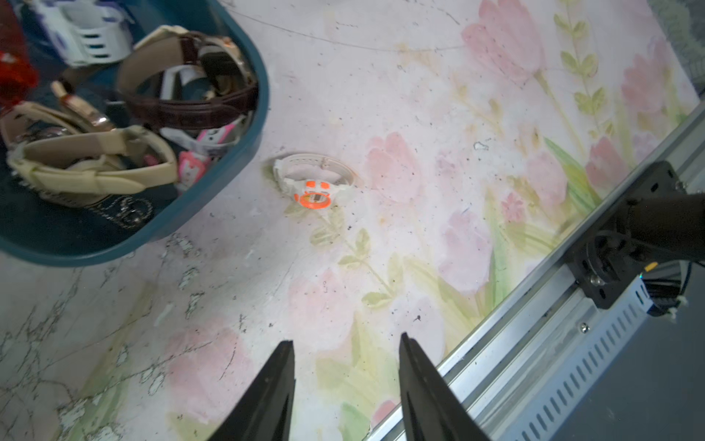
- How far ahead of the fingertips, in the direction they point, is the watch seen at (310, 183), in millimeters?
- 115 mm
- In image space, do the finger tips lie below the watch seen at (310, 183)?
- yes
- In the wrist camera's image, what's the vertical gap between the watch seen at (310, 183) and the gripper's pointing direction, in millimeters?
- 23 mm up
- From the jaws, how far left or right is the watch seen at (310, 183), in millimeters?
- 28 mm to the left
